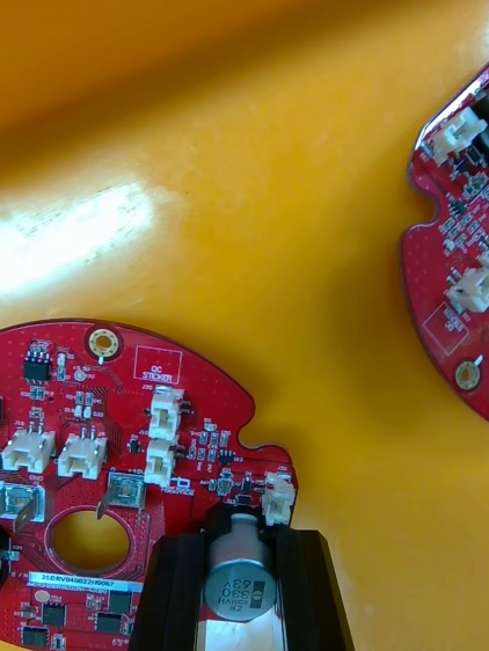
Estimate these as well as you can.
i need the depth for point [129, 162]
103 mm
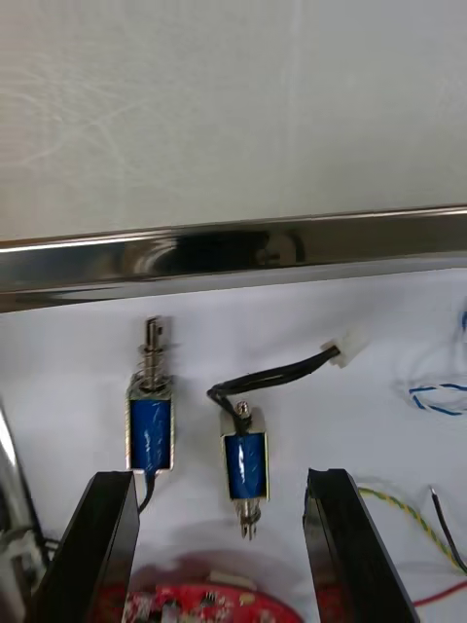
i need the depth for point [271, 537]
158 mm
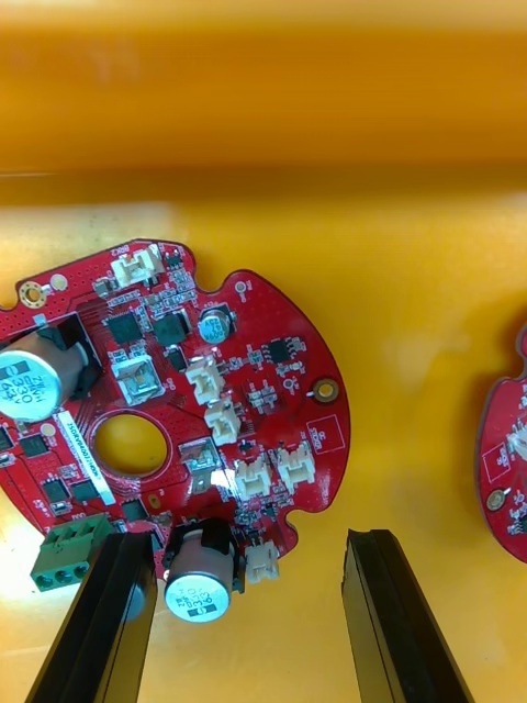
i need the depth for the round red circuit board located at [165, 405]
103 mm
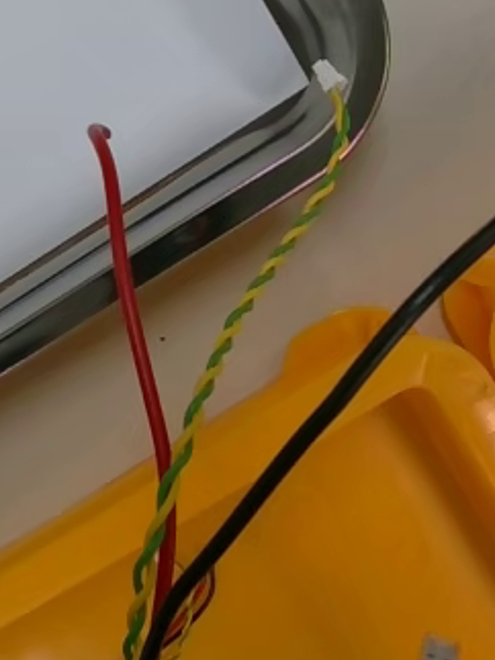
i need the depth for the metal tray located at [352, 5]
232 mm
